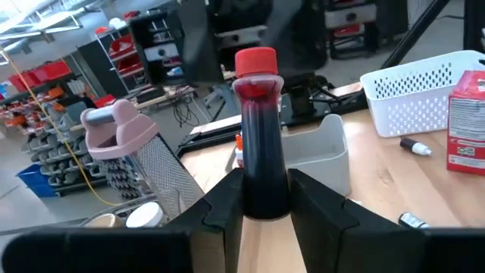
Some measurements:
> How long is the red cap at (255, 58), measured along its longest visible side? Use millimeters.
16mm
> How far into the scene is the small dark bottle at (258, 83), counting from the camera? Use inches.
3.7in
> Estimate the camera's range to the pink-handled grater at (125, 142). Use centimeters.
34.3cm
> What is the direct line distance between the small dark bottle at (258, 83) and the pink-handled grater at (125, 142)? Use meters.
0.304m
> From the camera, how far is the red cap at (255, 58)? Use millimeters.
94mm
